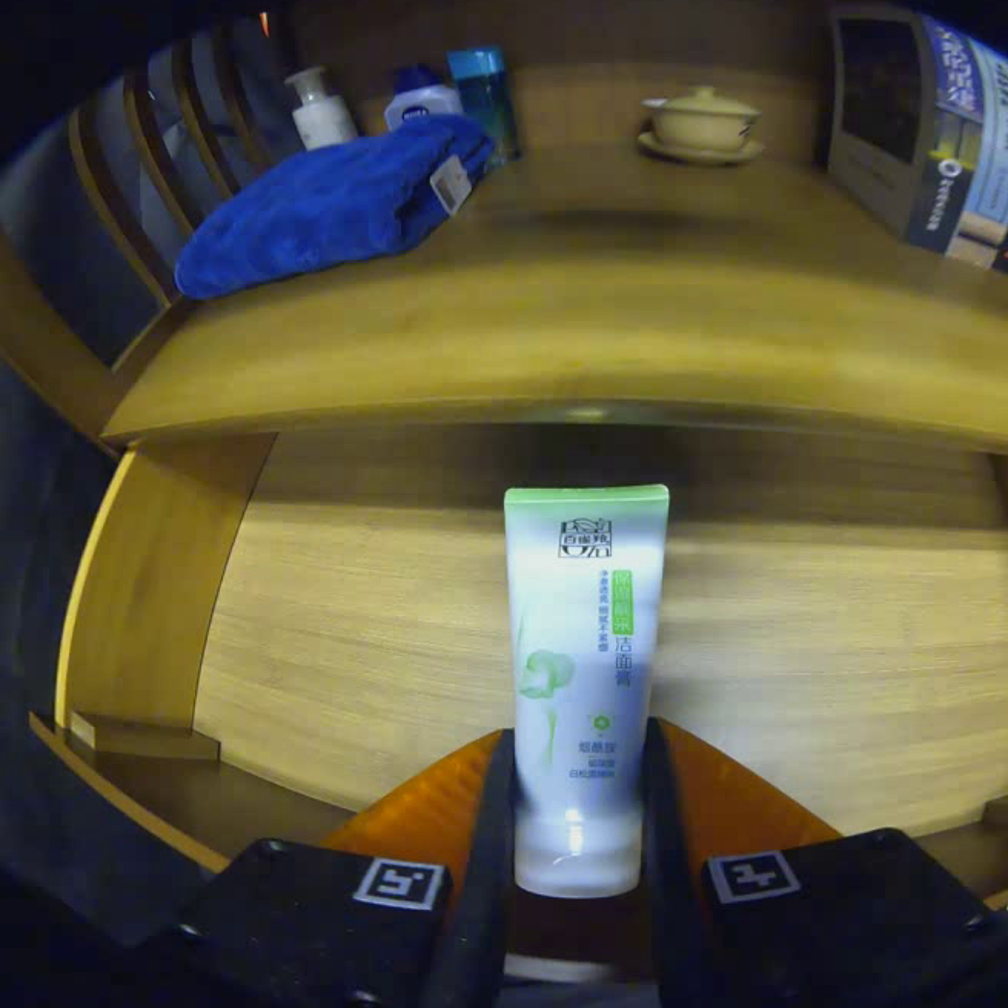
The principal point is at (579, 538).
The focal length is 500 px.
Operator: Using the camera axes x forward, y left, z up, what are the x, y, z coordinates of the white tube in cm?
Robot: 12.5, -0.1, 0.2
